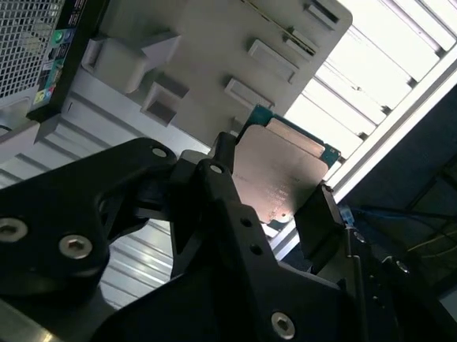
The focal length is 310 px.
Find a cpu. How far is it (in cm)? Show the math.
Position in the image: (278, 174)
Edges: (235, 147), (311, 193)
Size in the image = √((311 - 235)² + (193 - 147)²) = 89 px
Real size ≈ 4.2 cm
Distance = focal length × real size / size in the image = 310 × 4.2 / 89 = 14.6 cm
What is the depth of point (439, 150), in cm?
127.6
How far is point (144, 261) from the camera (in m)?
0.50
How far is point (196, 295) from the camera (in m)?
0.07
